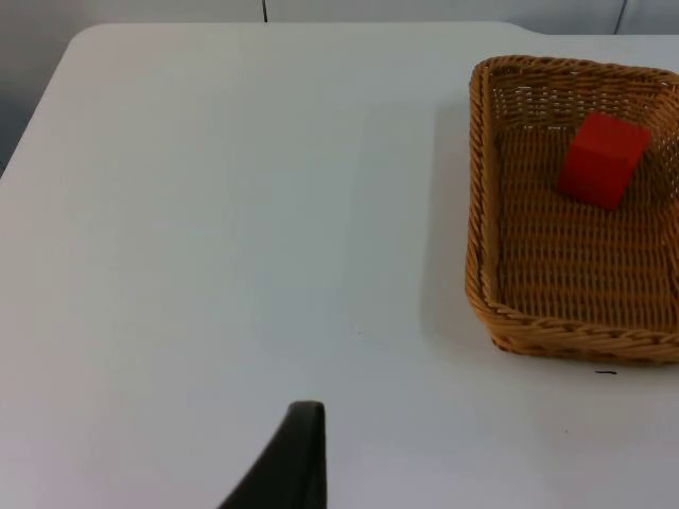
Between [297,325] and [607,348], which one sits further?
[297,325]

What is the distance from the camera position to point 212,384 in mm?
441

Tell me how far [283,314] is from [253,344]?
0.03m

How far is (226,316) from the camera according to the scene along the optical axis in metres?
0.48

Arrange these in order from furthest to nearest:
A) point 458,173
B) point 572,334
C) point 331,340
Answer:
point 458,173 → point 331,340 → point 572,334

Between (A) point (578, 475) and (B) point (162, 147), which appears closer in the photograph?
(A) point (578, 475)

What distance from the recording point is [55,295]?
0.49 meters

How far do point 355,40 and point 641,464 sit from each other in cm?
50.8

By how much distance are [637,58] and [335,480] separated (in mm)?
539

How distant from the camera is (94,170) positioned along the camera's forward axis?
0.58 meters

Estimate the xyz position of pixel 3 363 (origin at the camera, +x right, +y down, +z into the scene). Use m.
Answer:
(-0.236, 0.067, 0.456)

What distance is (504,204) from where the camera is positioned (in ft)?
1.74

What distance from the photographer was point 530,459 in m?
0.40

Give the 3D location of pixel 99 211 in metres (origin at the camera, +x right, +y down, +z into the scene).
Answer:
(-0.205, -0.046, 0.549)

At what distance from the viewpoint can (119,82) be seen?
66.8 centimetres

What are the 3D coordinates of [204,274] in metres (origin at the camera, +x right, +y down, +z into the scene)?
(-0.108, 0.006, 0.503)

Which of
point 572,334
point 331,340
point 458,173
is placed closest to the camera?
point 572,334

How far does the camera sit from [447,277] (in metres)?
0.50

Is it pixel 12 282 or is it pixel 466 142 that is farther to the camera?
pixel 466 142

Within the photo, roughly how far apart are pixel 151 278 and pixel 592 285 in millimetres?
330

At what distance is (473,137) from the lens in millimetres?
508

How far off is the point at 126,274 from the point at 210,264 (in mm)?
64

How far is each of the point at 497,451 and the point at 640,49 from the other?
0.49 m
